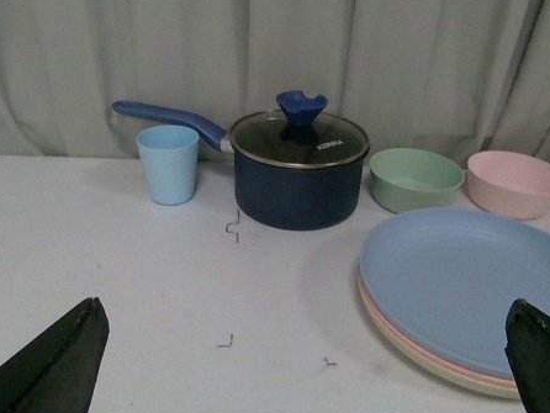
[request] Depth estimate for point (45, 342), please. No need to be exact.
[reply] 8 cm
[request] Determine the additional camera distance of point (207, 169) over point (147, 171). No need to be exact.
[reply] 11 cm
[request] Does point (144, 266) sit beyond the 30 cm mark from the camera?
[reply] Yes
